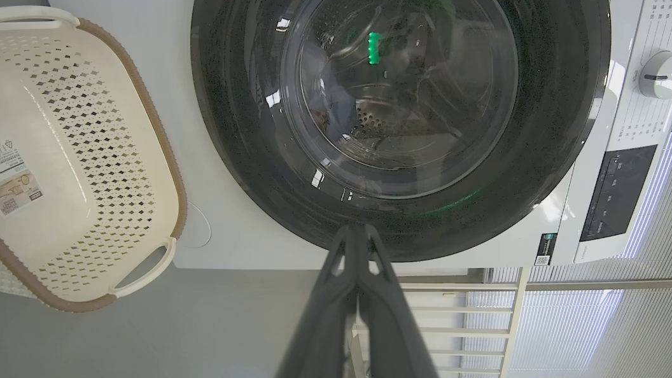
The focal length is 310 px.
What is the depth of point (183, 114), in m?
0.413
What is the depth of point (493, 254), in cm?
46.7
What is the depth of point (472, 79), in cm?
37.2
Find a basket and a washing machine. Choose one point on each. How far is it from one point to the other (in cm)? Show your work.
Basket: pixel (73, 202), depth: about 41.0 cm
Washing machine: pixel (406, 93), depth: about 40.4 cm
Difference across the image: about 47.4 cm
Depth difference = 41.0 - 40.4 = 0.6 cm
Straight-line distance = sqrt(difference across the image^2 + depth difference^2) = sqrt(47.4^2 + 0.6^2) = 47.4 cm
